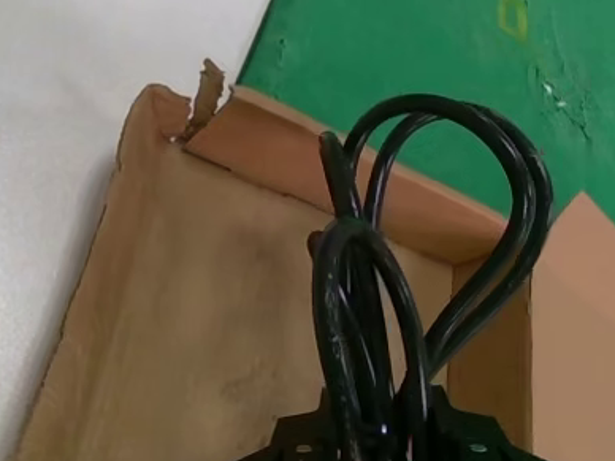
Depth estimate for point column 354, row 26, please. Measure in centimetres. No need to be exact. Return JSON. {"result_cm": 36}
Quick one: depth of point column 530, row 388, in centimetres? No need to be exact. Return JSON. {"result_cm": 29}
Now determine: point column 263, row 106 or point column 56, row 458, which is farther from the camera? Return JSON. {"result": "point column 263, row 106"}
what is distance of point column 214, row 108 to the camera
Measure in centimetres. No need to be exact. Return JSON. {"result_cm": 25}
